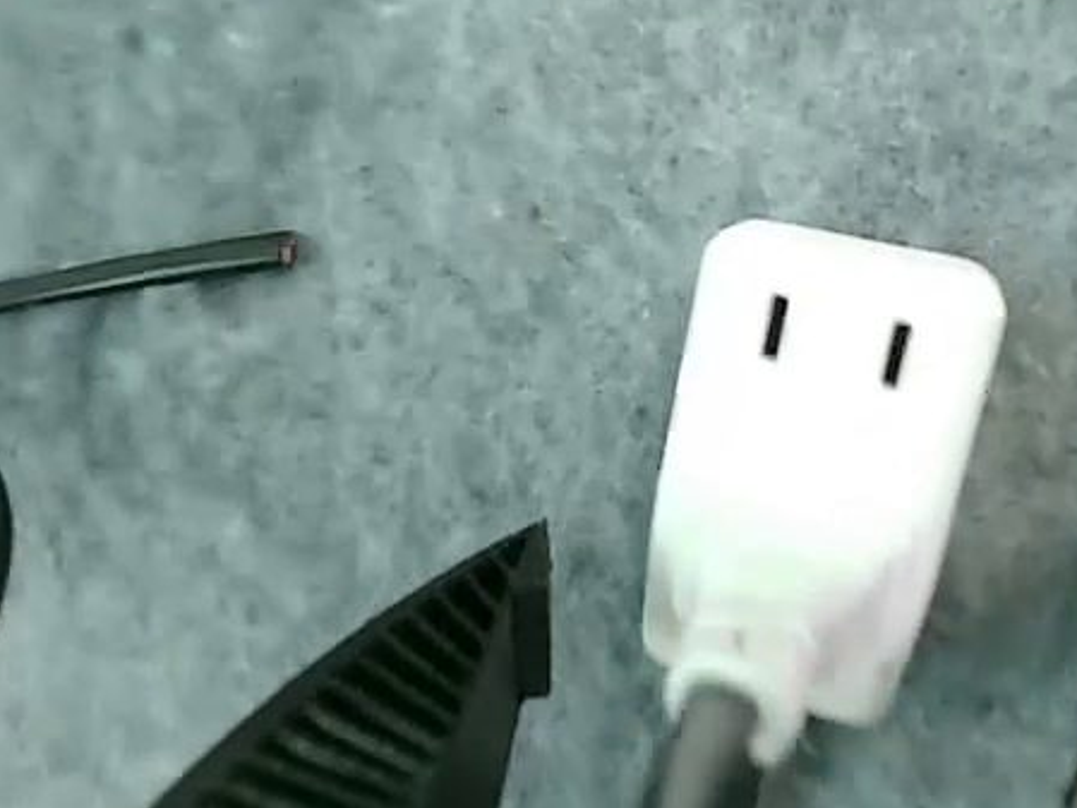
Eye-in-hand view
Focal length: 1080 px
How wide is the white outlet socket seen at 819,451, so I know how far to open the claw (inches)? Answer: 1.2 inches
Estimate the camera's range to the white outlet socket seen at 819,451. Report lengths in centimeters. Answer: 10.8 centimeters
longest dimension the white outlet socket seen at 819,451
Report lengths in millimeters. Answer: 56 millimeters
